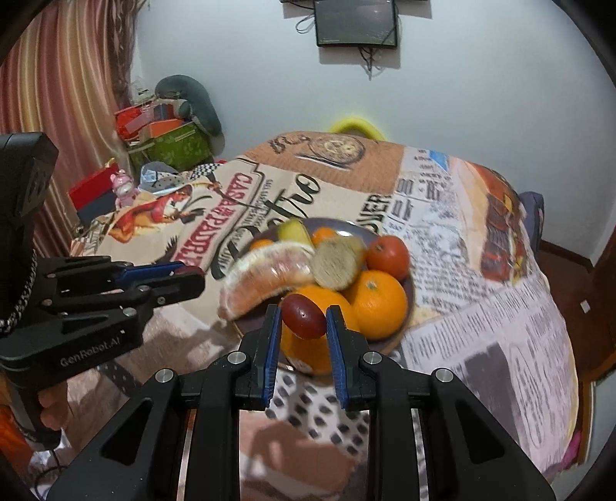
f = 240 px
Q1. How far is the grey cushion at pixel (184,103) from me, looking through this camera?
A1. Roughly 45 inches.

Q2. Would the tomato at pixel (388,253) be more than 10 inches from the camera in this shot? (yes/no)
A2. no

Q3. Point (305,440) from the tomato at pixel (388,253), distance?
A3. That's roughly 7 inches.

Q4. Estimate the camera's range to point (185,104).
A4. About 45 inches.

